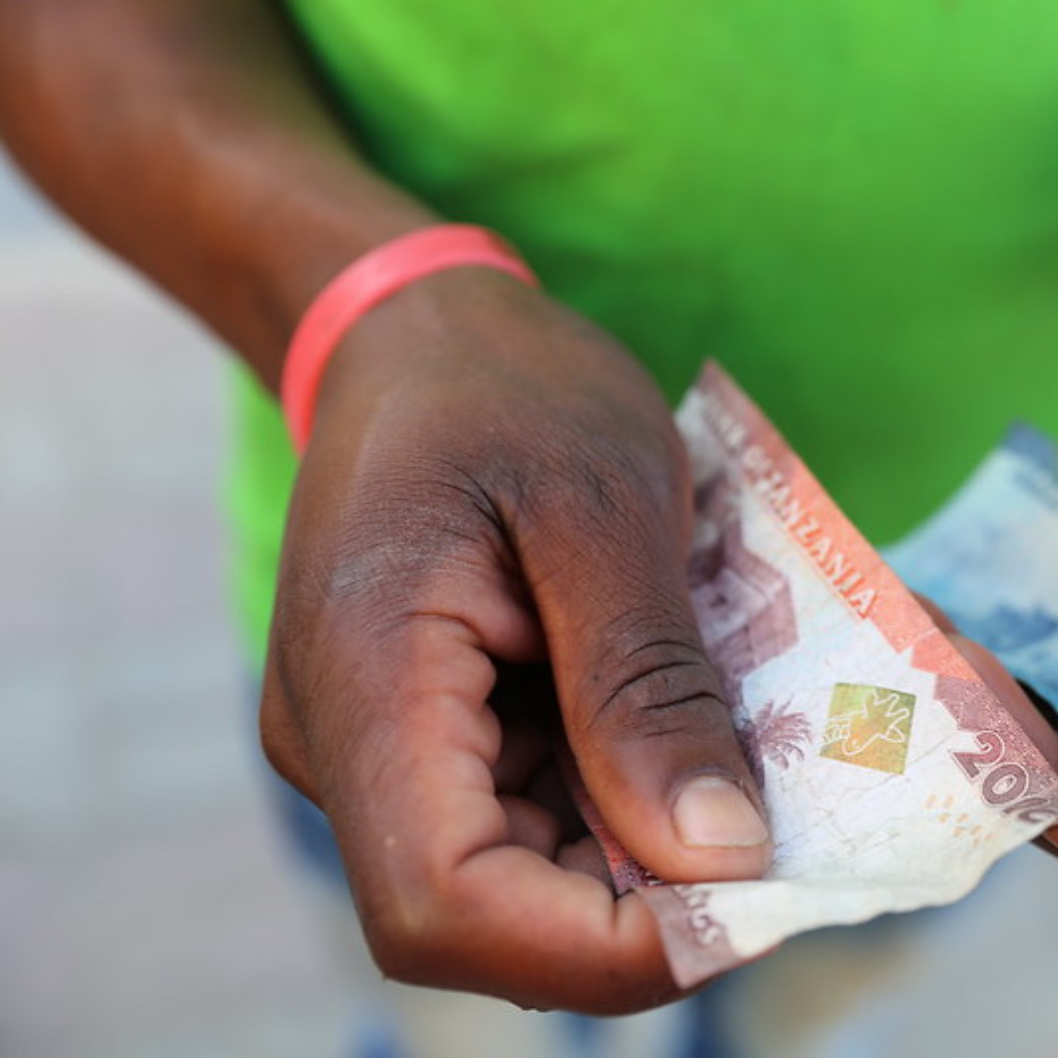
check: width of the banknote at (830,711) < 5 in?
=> Yes.
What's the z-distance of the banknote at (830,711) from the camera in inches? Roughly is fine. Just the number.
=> 13
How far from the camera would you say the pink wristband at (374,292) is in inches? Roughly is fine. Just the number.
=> 14
